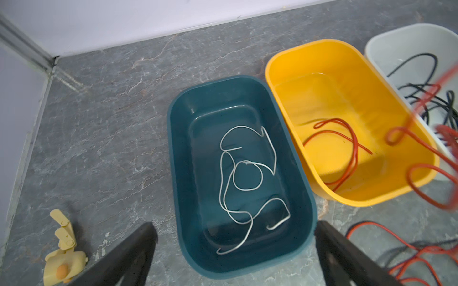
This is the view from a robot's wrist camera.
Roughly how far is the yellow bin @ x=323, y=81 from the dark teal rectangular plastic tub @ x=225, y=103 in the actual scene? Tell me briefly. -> They're about 202 millimetres apart.
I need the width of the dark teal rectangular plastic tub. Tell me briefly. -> I'd say 164 millimetres.
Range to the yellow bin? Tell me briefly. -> Estimated at 323 millimetres.
